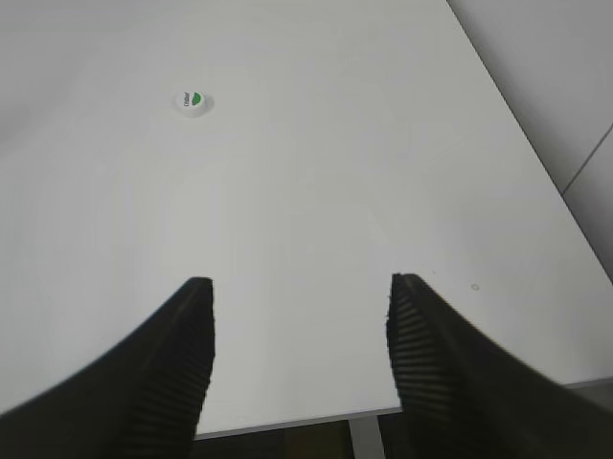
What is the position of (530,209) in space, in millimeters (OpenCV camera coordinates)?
(206, -2, 441)

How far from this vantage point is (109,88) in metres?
0.519

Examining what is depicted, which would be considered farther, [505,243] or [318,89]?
[318,89]

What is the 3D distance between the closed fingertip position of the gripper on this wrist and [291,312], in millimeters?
260

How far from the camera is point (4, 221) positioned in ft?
1.356

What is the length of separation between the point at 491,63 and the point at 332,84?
0.211 metres

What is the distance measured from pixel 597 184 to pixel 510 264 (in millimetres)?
129

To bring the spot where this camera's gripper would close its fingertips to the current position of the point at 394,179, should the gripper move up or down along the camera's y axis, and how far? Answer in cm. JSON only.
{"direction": "up", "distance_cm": 5.8}

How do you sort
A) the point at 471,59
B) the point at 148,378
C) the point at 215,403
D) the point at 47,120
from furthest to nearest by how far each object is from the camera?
the point at 471,59 → the point at 47,120 → the point at 215,403 → the point at 148,378

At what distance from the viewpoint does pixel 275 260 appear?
0.402 meters

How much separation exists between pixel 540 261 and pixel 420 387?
358 mm

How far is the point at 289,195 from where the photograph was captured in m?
0.445

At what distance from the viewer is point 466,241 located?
1.379 ft

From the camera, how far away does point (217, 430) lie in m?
0.324

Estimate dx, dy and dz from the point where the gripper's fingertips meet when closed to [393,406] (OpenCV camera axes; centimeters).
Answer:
(6.1, 11.4, 21.6)

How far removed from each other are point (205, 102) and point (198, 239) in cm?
17.7

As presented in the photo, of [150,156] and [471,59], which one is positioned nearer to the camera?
[150,156]

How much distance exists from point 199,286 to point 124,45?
1.768 feet

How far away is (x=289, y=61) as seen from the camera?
1.852 feet

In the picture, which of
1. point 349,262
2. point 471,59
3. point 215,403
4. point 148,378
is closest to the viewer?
point 148,378

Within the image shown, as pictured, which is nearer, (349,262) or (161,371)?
(161,371)

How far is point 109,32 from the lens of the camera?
1.892 ft

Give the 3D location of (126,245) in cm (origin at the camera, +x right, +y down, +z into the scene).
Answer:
(-15.5, 2.9, 40.4)

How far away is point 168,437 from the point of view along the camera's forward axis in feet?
0.275

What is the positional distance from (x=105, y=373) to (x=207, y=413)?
0.918 feet

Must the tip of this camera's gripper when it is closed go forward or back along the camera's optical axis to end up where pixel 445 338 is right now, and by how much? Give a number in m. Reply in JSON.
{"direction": "back", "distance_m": 0.034}

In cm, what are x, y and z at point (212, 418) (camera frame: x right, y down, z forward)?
(-6.7, 14.3, 32.8)
